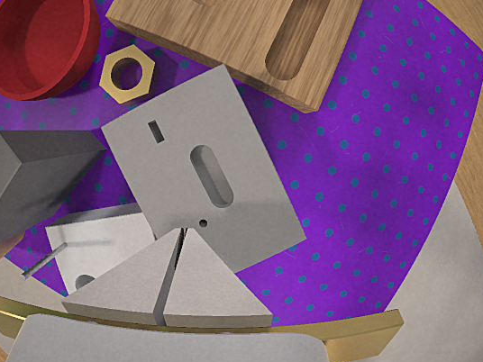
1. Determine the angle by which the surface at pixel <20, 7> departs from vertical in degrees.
11
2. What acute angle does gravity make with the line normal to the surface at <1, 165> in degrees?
0
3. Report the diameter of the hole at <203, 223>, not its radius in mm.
4
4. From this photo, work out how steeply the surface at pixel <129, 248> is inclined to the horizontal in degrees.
0
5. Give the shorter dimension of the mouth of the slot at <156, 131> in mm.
4
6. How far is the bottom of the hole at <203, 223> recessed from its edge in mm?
7
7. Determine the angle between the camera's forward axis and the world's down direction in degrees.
10
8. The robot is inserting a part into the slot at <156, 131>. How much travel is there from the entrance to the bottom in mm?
7
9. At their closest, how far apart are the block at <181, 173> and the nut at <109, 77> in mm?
17
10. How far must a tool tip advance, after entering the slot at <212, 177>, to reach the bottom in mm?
7
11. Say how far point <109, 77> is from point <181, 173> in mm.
104
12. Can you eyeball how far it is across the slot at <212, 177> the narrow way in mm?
12
